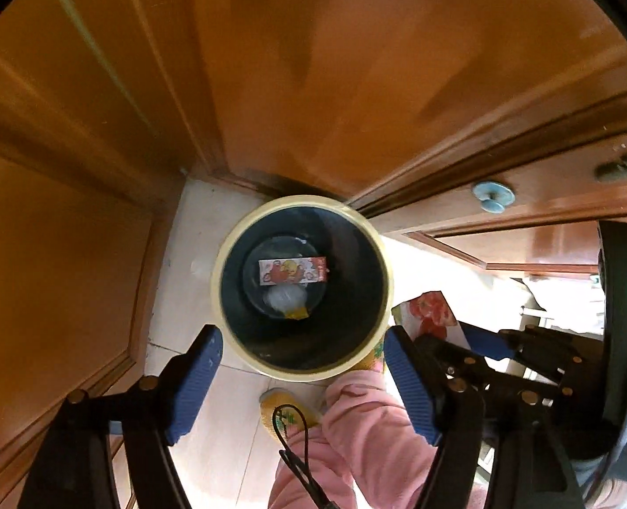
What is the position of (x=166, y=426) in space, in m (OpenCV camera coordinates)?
(-0.044, 0.052, 0.060)

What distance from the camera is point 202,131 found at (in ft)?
0.873

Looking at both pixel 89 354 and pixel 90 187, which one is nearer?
pixel 90 187

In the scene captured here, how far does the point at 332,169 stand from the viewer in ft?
0.942

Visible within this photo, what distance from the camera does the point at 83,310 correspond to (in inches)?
8.54

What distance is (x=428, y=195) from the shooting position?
0.811 feet

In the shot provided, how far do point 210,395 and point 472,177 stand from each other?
2.042ft

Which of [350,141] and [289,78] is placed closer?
[289,78]

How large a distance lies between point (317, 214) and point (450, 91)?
0.927 feet

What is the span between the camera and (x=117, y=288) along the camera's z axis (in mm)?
298

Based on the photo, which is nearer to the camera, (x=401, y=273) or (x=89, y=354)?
(x=89, y=354)

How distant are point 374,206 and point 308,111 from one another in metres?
0.188

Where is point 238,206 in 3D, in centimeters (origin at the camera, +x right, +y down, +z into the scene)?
(-15.1, -9.7, 53.0)

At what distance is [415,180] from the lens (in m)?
0.244

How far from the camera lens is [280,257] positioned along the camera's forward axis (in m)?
0.546

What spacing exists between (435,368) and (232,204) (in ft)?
1.672

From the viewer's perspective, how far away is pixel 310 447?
1.454 feet

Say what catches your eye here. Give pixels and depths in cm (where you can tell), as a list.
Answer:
- crumpled clear plastic bag (286, 299)
- light blue knob (493, 195): 18.0 cm
- printed carton (292, 270): 54.5 cm
